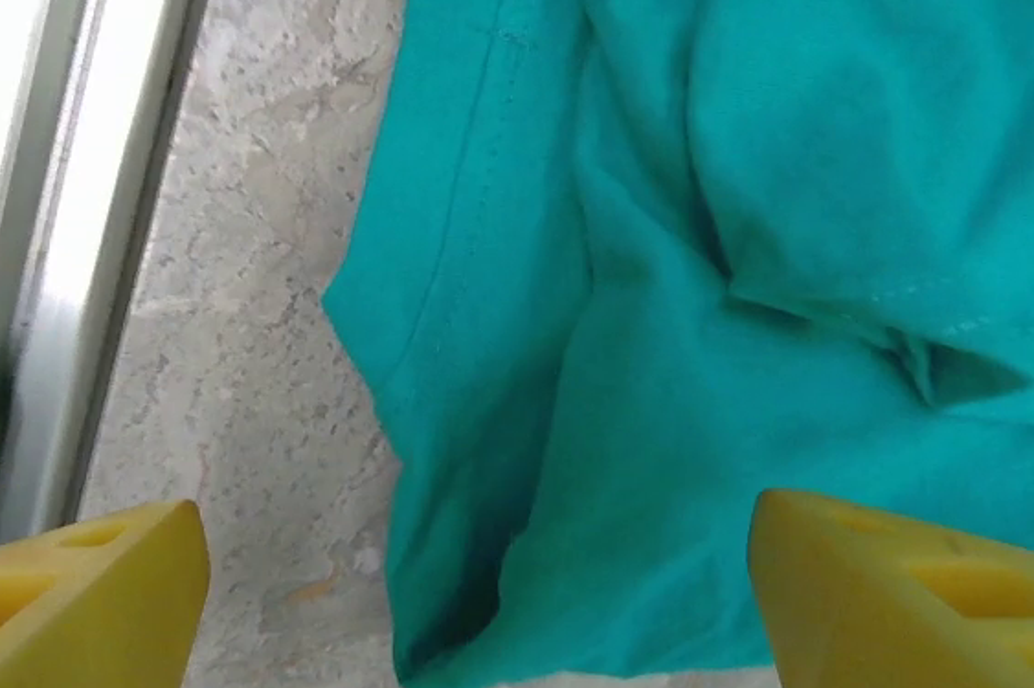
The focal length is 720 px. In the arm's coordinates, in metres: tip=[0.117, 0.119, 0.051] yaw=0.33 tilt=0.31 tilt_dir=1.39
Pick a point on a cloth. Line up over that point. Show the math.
Cloth: at (763, 184)
Spot straight below the gripper: (444, 419)
Offset right in the image ≈ 0.052 m
Offset up in the image ≈ 0.041 m
Image right, in the arm's axes = (cos(yaw), sin(yaw)) = (cos(0.33), sin(0.33)) = (0.946, 0.324)
Image up, in the arm's axes = (-sin(yaw), cos(yaw)) = (-0.324, 0.946)
Move = offset right · image right + offset up · image up = 0.052 · (0.946, 0.324) + 0.041 · (-0.324, 0.946) = (0.036, 0.056) m
Target = tip + move = (0.117, 0.119) + (0.036, 0.056) = (0.153, 0.175) m
Length of the move = √(0.036² + 0.056²) = 0.067 m
Already lined up (within 0.02 m)? 0.067 ≥ 0.02, so no
